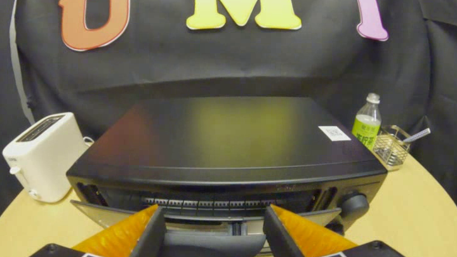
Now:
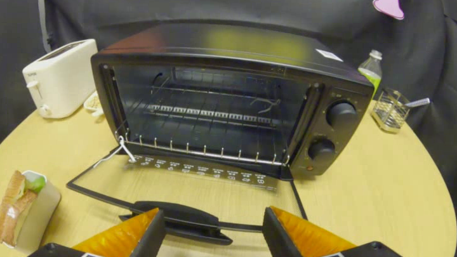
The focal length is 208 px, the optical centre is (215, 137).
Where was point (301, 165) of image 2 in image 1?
hidden
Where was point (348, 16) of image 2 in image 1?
[334, 51]
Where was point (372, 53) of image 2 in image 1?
[369, 98]
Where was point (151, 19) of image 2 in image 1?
[130, 83]
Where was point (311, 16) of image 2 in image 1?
[297, 59]
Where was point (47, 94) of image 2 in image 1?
[32, 180]
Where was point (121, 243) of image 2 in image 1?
on the gripper
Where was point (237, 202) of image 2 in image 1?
out of view
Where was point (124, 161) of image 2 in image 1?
out of view
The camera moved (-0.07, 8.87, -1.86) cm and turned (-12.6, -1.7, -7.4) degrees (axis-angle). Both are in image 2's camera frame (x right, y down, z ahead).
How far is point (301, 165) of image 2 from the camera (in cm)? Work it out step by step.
Same point in image 1: hidden, so can't triangulate
Depth ≈ 26.7 cm
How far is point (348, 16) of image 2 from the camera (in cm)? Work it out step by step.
Same point in image 1: (334, 51)
Lens distortion: too large to triangulate
Depth ≈ 44.7 cm
